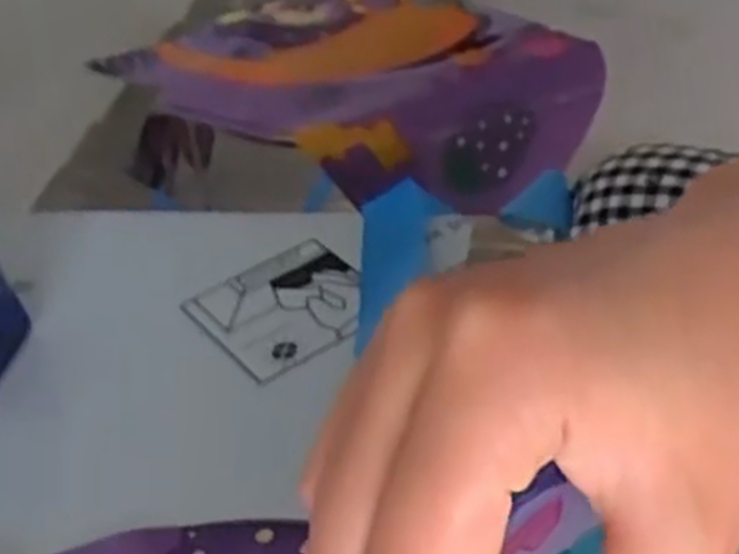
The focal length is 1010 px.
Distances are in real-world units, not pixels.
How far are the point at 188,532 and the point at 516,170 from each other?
526 millimetres

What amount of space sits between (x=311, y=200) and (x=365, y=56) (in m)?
0.192

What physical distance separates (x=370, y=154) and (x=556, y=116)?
179 mm

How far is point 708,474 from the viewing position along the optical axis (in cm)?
16.6

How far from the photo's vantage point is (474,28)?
1002 mm

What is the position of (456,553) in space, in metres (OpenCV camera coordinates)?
(0.014, 0.043, 0.155)

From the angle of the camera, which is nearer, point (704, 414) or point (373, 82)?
point (704, 414)

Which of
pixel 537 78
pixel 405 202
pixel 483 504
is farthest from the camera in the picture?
pixel 537 78

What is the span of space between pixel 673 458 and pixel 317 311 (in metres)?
0.433

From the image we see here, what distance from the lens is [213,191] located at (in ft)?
3.535

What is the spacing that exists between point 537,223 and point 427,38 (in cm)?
41.1

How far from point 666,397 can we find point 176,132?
2.883 feet

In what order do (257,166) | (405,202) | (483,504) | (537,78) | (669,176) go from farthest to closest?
(257,166) > (537,78) > (405,202) > (669,176) > (483,504)

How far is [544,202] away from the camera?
25.35 inches

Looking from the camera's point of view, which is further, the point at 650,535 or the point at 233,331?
the point at 233,331

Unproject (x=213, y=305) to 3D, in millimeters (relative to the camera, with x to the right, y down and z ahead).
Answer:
(-90, 17, 611)

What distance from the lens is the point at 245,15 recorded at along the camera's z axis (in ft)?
3.629

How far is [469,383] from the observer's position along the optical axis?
156 millimetres

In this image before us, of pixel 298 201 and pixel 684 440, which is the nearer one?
pixel 684 440

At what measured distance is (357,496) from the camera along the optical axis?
176 mm

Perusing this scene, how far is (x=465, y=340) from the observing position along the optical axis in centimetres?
15.7

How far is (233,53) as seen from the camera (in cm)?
101.9

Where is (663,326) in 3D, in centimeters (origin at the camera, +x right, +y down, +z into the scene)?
(5.0, 0.8, 16.8)
